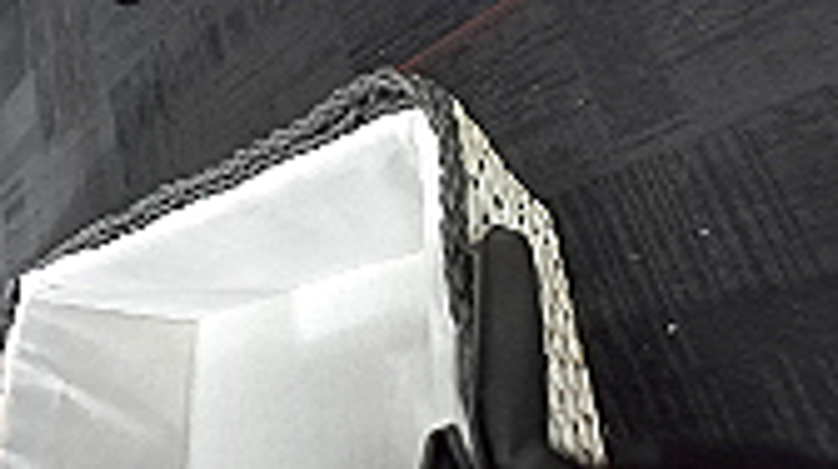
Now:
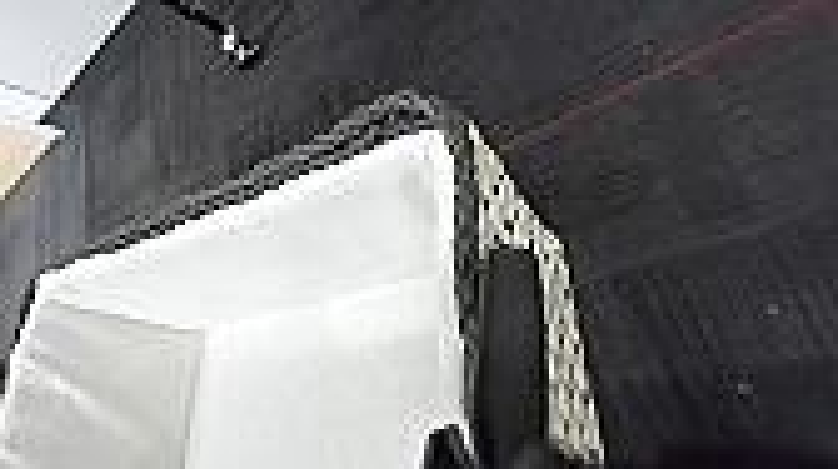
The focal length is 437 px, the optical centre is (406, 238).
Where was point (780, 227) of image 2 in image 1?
[713, 130]
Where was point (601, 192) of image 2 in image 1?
[512, 108]
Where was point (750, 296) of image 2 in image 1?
[679, 218]
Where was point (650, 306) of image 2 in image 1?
[568, 240]
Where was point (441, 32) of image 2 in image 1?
out of view
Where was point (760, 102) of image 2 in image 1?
out of view
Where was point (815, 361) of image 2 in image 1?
[752, 289]
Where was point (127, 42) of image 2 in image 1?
out of view
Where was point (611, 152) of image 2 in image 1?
[522, 59]
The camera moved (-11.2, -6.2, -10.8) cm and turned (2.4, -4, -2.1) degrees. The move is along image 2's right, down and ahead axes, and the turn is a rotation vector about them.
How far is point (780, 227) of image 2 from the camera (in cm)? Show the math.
In image 1: (713, 130)
Lens distortion: small
Corrected for the turn = (713, 130) rotated by (-2.4, 4, 2.1) degrees = (762, 156)
Disparity in y = 156 - 227 = -71 px
Pixels from centre = 156 - 238 = -82 px
Depth = (focal length * move down - pixels from centre * move ahead) / disparity = (437 * (-6.2) - (-82) * (-10.8)) / (-71) = (-2709.4 - 885.6) / (-71) = -3595 / (-71) = 50.6 cm
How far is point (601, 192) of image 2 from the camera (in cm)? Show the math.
In image 1: (512, 108)
Lens distortion: small
Corrected for the turn = (512, 108) rotated by (-2.4, 4, 2.1) degrees = (548, 130)
Disparity in y = 130 - 192 = -62 px
Pixels from centre = 130 - 238 = -108 px
Depth = (focal length * move down - pixels from centre * move ahead) / disparity = (437 * (-6.2) - (-108) * (-10.8)) / (-62) = (-2709.4 - 1166.4) / (-62) = -3875.8 / (-62) = 62.5 cm
